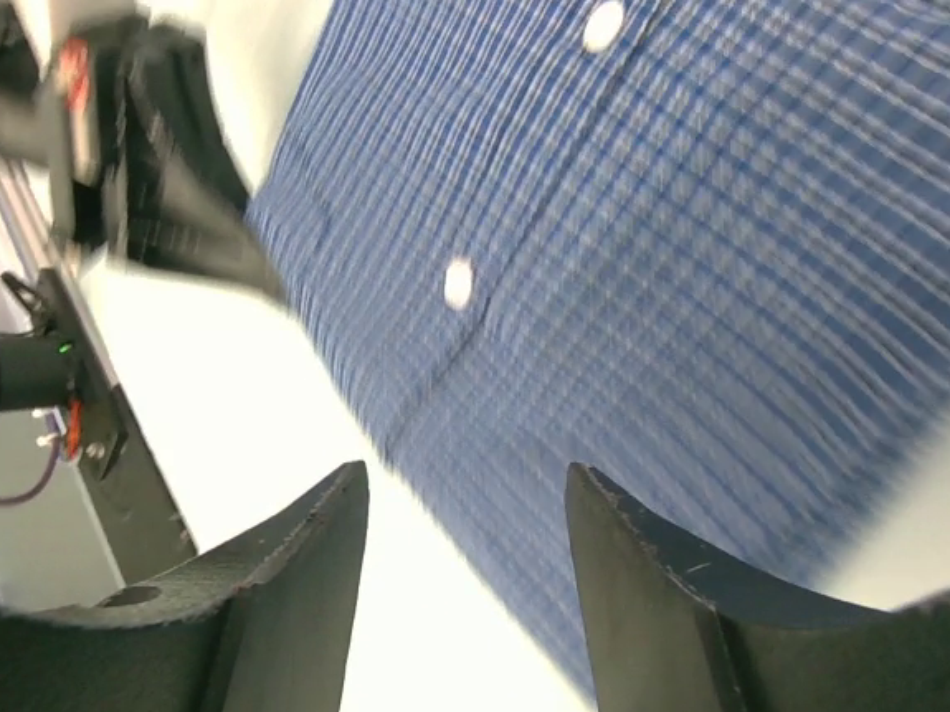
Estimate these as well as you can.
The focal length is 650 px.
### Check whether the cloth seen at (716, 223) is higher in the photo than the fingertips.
Yes.

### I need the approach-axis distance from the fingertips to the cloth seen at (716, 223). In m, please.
0.080 m.

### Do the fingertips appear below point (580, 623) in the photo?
No.

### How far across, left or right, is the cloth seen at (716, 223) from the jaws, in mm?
74 mm right.

